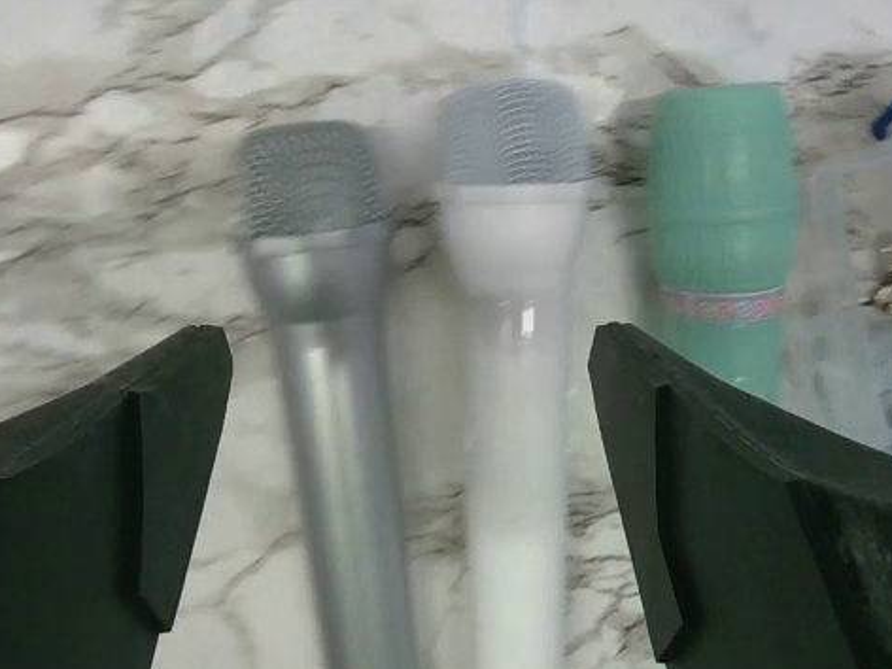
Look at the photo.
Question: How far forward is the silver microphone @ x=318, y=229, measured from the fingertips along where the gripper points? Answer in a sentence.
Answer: Along where the gripper points, the separation between its tips and the silver microphone @ x=318, y=229 is 5.3 cm.

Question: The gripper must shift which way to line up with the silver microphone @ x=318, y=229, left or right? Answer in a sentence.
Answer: From the hand's current position, the silver microphone @ x=318, y=229 is to the left.

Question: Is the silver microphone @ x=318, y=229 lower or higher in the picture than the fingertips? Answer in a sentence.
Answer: In the picture, the silver microphone @ x=318, y=229 appears higher than the fingertips.

